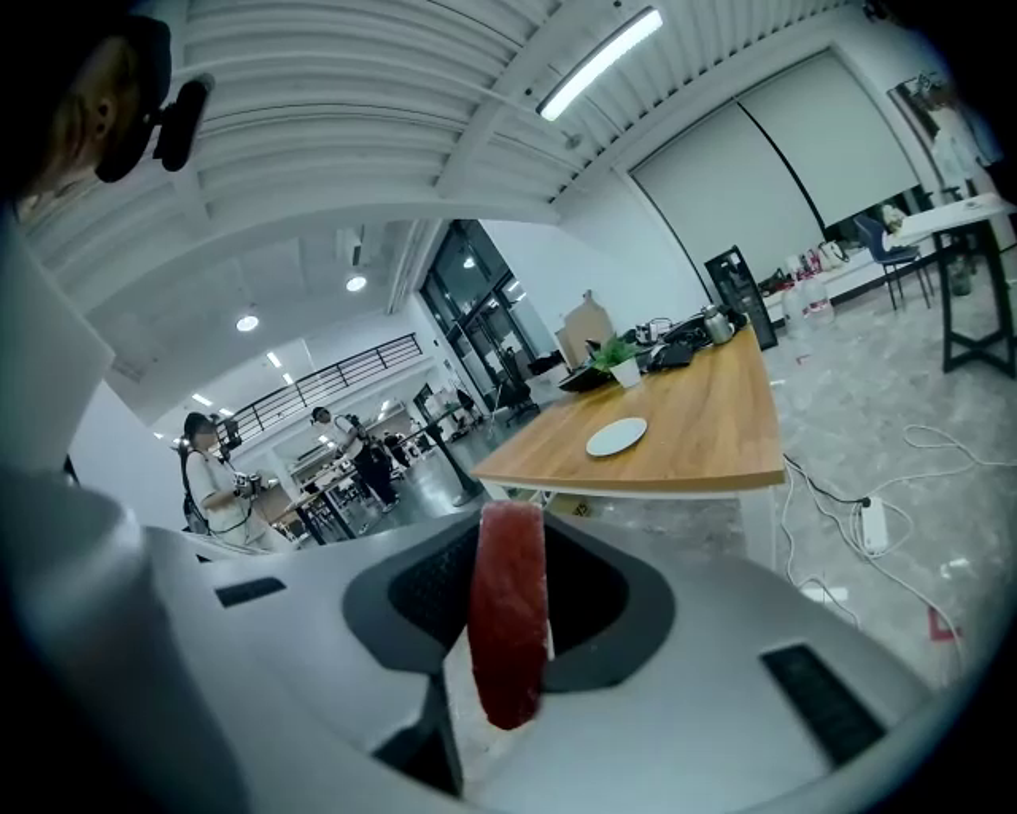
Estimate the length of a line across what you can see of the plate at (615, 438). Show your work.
Actual size ~ 15.5 cm
Edge pixels: (587, 451), (648, 423)
Size in pixels = sqrt((648 - 587)**2 + (451 - 423)**2) = 67 px
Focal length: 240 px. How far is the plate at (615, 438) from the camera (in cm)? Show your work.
Distance = focal length * actual size / size in pixels = 240 * 15.5 / 67 = 55.5 cm
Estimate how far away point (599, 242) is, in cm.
279.1
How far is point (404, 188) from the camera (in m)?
1.532
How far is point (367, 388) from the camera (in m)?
5.621
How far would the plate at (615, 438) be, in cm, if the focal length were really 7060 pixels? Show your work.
Distance = focal length * actual size / size in pixels = 7060 * 15.5 / 67 = 1633.3 cm
